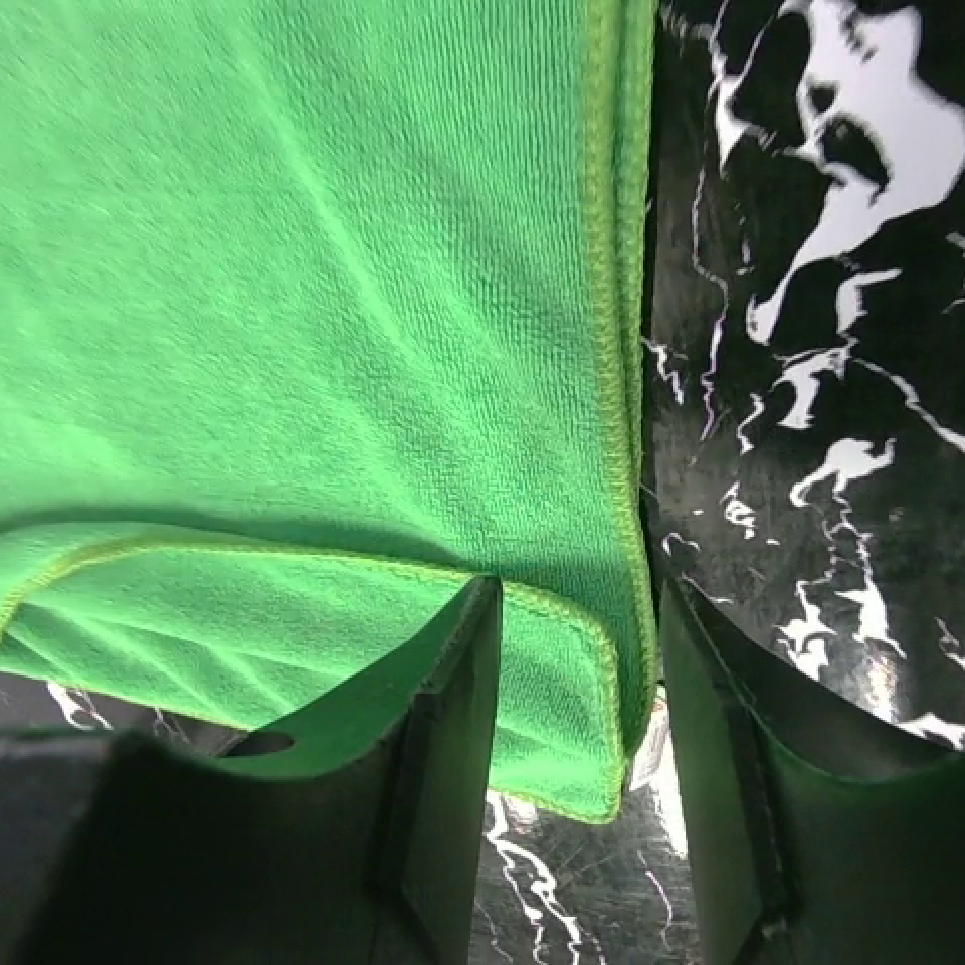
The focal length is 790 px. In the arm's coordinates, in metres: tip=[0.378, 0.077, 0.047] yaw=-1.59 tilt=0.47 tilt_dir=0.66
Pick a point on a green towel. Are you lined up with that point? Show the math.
Green towel: pixel (288, 262)
Spot straight below the gripper: (620, 519)
Error right in the picture ≈ -0.076 m
Error up in the picture ≈ 0.051 m
Picture right, in the arm's axes = (cos(yaw), sin(yaw)) = (cos(-1.59), sin(-1.59)) = (-0.019, -1.000)
Picture up, in the arm's axes = (-sin(yaw), cos(yaw)) = (1.000, -0.019)
Move = error right * picture right + error up * picture up = -0.076 * (-0.019, -1.000) + 0.051 * (1.000, -0.019) = (0.052, 0.075) m
New position = tip + move = (0.378, 0.077) + (0.052, 0.075) = (0.430, 0.152) m
Length of the move = sqrt(0.052^2 + 0.075^2) = 0.091 m
Lined up (within 0.02 m)? 0.091 >= 0.02, so no
